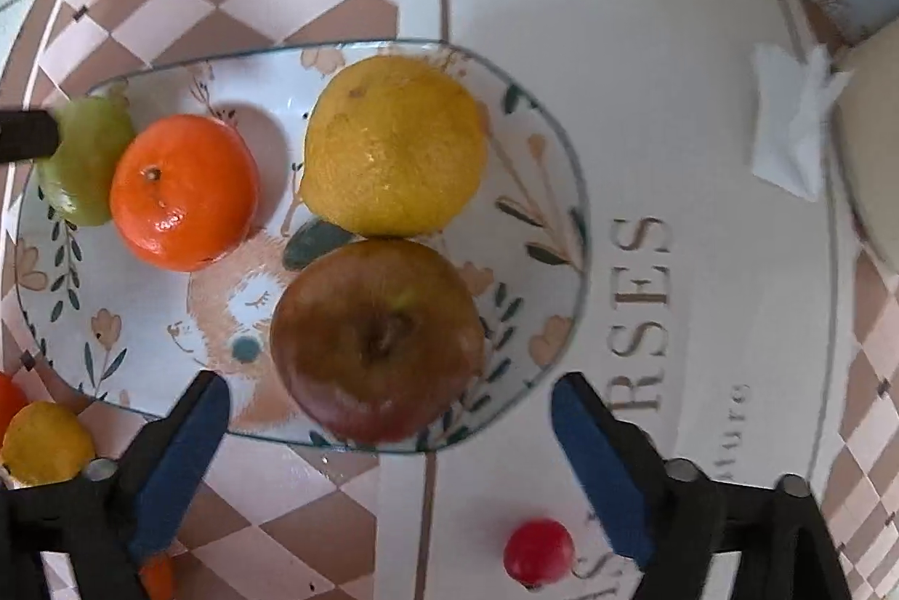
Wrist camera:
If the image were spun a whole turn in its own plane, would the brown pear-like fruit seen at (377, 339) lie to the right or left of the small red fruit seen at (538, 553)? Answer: left
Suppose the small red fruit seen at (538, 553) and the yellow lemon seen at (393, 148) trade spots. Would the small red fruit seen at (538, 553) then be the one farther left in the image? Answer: yes
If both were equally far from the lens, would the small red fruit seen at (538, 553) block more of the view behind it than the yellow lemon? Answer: no
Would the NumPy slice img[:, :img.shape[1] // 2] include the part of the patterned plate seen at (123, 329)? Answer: yes
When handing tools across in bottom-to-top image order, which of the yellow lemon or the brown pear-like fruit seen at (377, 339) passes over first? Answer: the brown pear-like fruit
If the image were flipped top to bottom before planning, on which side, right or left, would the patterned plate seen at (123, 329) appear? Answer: left
